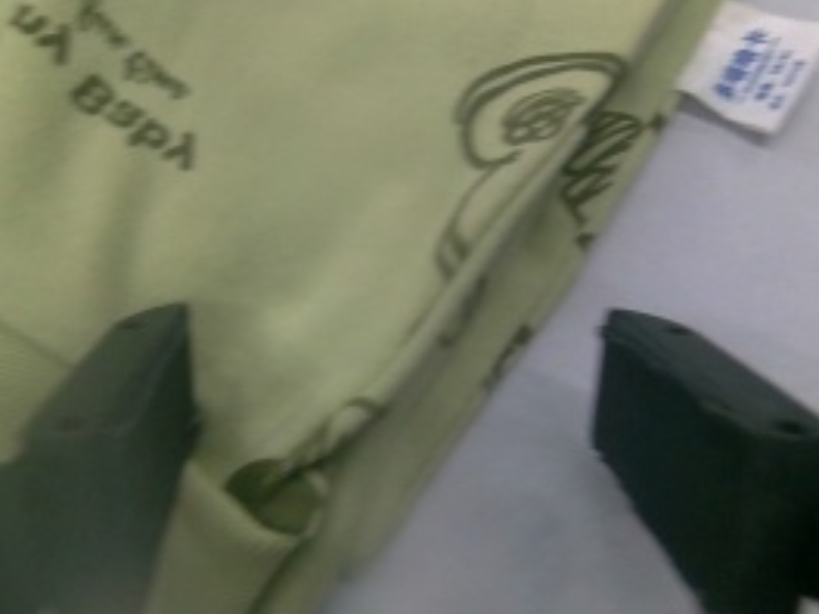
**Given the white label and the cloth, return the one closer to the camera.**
It looks like the cloth is nearer.

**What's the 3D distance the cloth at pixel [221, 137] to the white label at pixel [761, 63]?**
That's roughly 11 centimeters.

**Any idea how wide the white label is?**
I'd say 2 centimeters.

